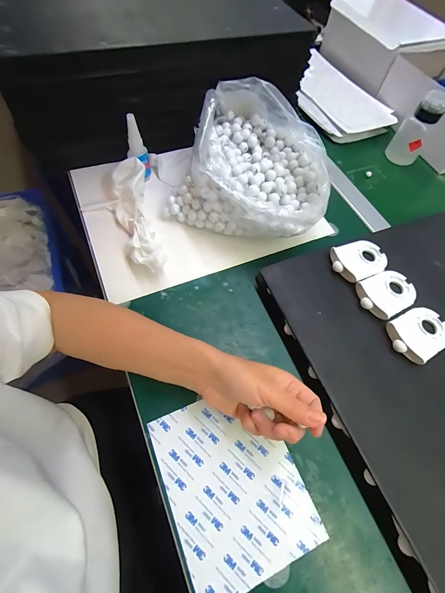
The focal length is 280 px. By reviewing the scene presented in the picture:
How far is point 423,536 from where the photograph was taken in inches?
10.96

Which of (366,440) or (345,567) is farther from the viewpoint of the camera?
(366,440)

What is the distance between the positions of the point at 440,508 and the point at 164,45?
641 millimetres

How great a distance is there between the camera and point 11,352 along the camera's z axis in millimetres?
275

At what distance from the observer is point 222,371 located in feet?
0.915

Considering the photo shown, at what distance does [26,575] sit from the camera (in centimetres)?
20.9

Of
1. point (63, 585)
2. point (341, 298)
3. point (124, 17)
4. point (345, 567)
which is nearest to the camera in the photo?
point (63, 585)

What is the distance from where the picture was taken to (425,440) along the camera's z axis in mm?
317

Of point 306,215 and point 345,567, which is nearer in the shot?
point 345,567

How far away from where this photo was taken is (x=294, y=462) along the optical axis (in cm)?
31.4

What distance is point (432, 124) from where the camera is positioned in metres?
0.536

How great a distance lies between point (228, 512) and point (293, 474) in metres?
0.078

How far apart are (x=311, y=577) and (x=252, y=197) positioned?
425mm

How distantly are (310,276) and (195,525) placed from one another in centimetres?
31.9

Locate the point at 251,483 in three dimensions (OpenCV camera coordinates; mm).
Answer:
(31, 198, 301)

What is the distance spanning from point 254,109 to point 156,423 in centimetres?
51.1

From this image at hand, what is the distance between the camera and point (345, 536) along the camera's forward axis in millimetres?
286

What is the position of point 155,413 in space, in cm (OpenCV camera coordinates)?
(-7.6, 13.4, 32.5)

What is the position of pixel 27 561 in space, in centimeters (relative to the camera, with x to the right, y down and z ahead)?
(-14.7, 20.1, 21.5)

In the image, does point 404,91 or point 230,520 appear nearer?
point 230,520

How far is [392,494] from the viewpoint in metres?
0.308

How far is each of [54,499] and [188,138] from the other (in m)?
0.549

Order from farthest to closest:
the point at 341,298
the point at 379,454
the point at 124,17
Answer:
the point at 124,17 > the point at 341,298 > the point at 379,454
